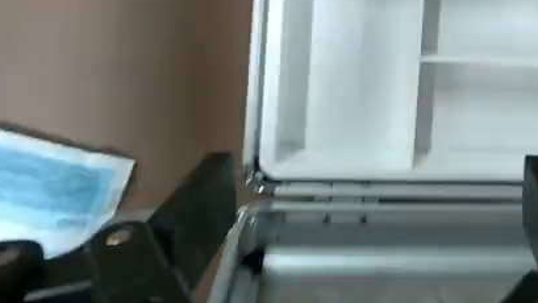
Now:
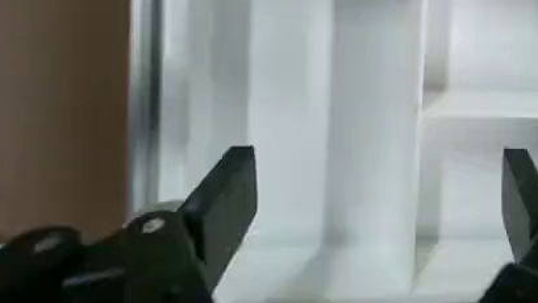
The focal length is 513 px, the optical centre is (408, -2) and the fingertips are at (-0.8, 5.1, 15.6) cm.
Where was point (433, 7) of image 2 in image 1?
out of view
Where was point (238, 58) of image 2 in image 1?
[307, 32]
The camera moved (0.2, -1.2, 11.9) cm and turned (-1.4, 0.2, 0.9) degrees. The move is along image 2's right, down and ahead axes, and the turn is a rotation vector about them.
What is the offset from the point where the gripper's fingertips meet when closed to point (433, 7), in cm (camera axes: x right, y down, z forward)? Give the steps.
In image 1: out of view, so can't triangulate
Estimated depth: about 21.1 cm
Right of the camera = (x - centre x) * depth / focal length = (433 - 408) * 21.1 / 513 = 1.0 cm
Down from the camera = (y - centre y) * depth / focal length = (7 - (-2)) * 21.1 / 513 = 0.4 cm
Offset = (right, down, depth) - fingertips = (1.0, 0.4, 21.1) - (-0.8, 5.1, 15.6) = (1.8, -4.7, 5.5) cm
Between the fingers? no
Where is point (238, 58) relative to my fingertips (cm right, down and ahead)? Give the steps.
In image 1: (307, 32)
Lens distortion: small
Corrected for the turn = (307, 32) rotated by (1.4, -0.2, -0.9) degrees = (306, 21)
Shift in x = 306 - 238 = 68 px
Pixels from centre = 306 - 408 = -102 px
Depth = (focal length * move right - pixels from centre * move ahead) / shift = (513 * 0.2 - (-102) * 11.9) / 68 = (102.6 - (-1213.8)) / 68 = 1316.4 / 68 = 19.4 cm
Right of the camera = (x - centre x) * depth / focal length = (238 - 408) * 19.4 / 513 = -6.4 cm
Down from the camera = (y - centre y) * depth / focal length = (58 - (-2)) * 19.4 / 513 = 2.3 cm
Offset = (right, down, depth) - fingertips = (-6.4, 2.3, 19.4) - (-0.8, 5.1, 15.6) = (-5.6, -2.8, 3.8) cm
Between the fingers? no
